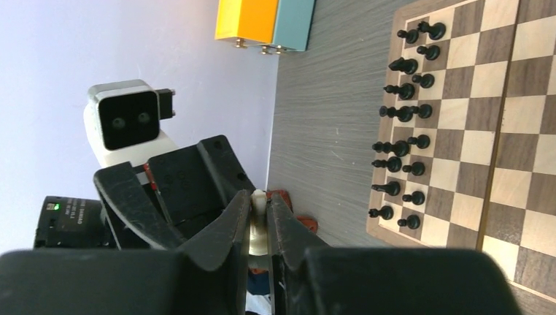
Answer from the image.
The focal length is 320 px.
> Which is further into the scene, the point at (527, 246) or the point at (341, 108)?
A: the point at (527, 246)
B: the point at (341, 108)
B
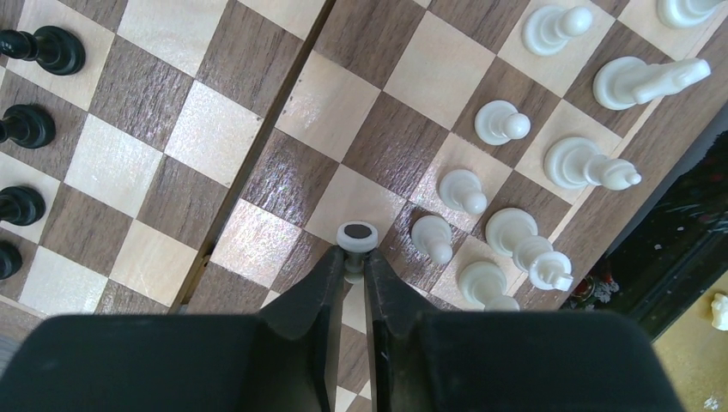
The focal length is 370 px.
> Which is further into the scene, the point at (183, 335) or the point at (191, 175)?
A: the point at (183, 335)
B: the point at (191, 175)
B
